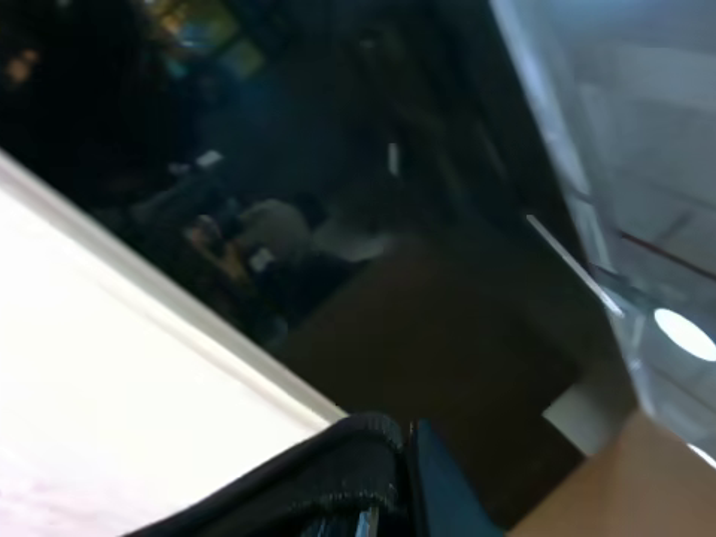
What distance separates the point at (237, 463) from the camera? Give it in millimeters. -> Roughly 576 millimeters
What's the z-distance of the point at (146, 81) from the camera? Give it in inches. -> Roughly 16.4 inches
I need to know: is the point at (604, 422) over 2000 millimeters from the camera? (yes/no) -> No
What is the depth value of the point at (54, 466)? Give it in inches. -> Roughly 18.7 inches
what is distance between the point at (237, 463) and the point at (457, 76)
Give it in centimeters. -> Roughly 50.8 centimeters
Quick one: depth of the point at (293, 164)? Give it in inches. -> Roughly 19.7 inches
